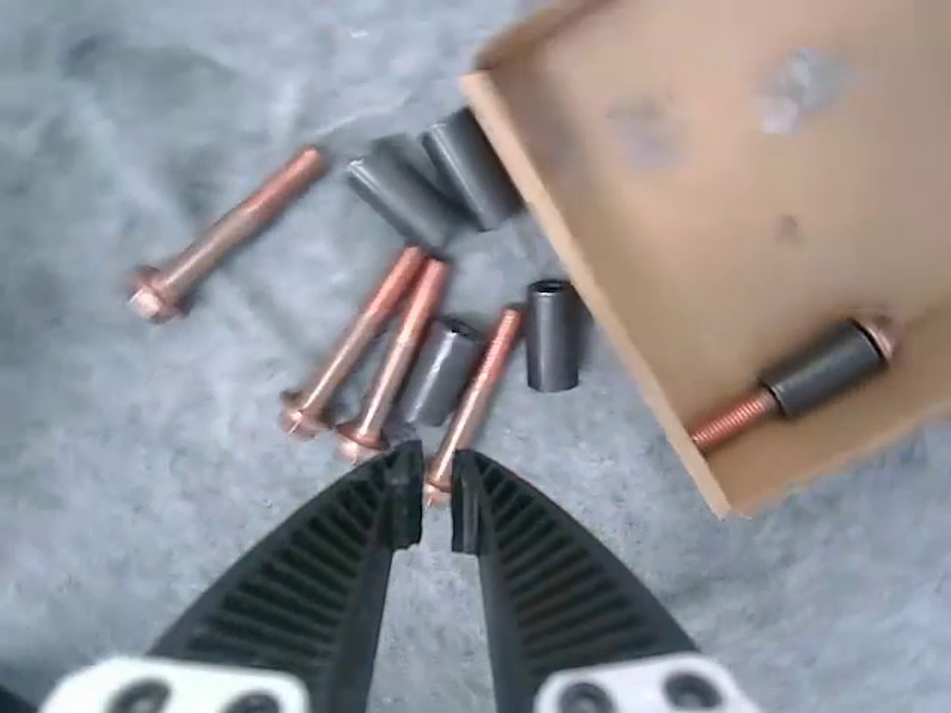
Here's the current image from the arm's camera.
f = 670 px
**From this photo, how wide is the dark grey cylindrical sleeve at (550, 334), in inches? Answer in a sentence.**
A gripper closing on the dark grey cylindrical sleeve at (550, 334) needs an opening of about 0.8 inches.

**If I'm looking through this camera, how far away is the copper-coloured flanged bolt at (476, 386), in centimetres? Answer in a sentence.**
From the viewpoint of this photo, the copper-coloured flanged bolt at (476, 386) is 23.7 centimetres away.

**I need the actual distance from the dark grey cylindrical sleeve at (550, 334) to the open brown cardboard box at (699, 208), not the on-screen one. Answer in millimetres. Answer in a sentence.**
Taking depth into account, the dark grey cylindrical sleeve at (550, 334) and the open brown cardboard box at (699, 208) are 66 millimetres apart.

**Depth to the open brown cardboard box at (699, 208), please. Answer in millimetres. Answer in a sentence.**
From the viewpoint of this photo, the open brown cardboard box at (699, 208) is 228 millimetres away.

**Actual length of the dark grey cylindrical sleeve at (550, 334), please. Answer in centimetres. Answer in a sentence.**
End to end, the dark grey cylindrical sleeve at (550, 334) spans about 3.9 centimetres.

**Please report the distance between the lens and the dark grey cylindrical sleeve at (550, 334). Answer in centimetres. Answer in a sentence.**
In camera coordinates, the dark grey cylindrical sleeve at (550, 334) has a depth of 22.7 centimetres.

